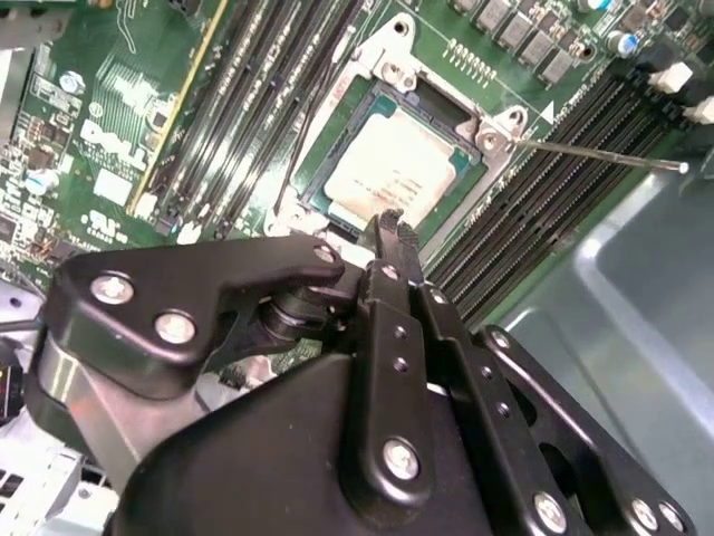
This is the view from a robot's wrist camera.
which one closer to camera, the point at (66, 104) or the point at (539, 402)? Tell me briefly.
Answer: The point at (539, 402).
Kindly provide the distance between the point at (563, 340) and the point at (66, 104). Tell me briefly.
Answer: Best guess: 21.9cm.
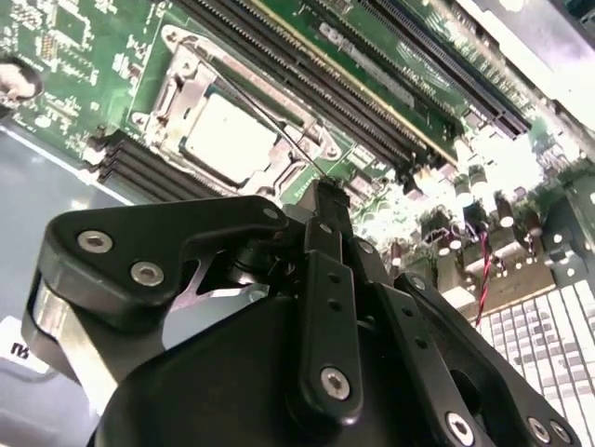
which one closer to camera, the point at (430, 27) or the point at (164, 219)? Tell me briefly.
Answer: The point at (164, 219).
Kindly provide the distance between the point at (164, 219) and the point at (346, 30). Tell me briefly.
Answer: Best guess: 11.0cm.
